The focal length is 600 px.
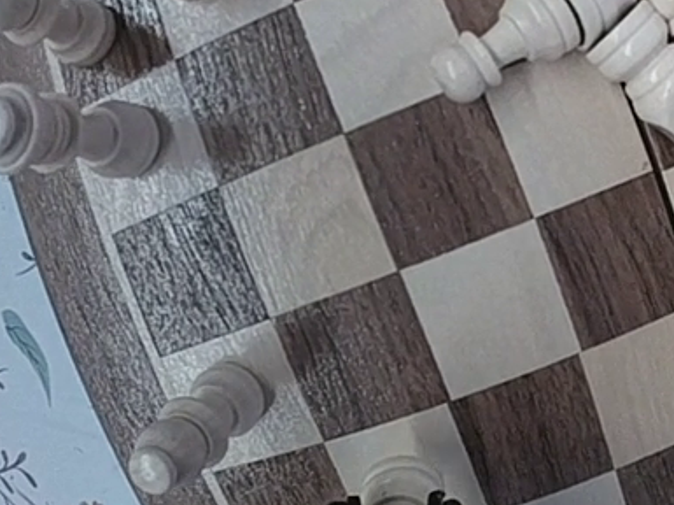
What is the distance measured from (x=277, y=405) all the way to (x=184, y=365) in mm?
24

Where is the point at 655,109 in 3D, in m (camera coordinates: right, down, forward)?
(0.059, -0.026, 0.097)

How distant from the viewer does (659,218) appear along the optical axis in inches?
4.40

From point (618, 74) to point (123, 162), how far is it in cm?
10.1

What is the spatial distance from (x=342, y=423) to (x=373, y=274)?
0.034 m

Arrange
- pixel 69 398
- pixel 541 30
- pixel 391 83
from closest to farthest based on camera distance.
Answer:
pixel 541 30 → pixel 391 83 → pixel 69 398

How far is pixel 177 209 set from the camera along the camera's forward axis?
130mm

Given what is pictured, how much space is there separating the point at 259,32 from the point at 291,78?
0.042ft

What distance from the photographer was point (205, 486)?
138 millimetres

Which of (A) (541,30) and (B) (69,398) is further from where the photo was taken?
(B) (69,398)

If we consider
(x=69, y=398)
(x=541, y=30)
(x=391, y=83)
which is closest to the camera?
(x=541, y=30)

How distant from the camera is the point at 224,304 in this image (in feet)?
0.429

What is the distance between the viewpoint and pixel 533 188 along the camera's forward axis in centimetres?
11.6

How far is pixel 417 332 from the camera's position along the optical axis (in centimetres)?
12.4

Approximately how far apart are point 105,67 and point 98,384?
7.7 cm

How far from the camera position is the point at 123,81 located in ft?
0.424

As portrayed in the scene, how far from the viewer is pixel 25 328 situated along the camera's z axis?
0.557 feet

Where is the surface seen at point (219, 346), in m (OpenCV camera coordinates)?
(-0.026, 0.021, 0.132)

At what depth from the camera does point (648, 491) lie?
0.389ft

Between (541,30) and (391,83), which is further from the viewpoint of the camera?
(391,83)

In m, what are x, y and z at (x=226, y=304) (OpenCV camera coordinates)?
(-0.024, 0.011, 0.131)

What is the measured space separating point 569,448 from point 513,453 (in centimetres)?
1.3
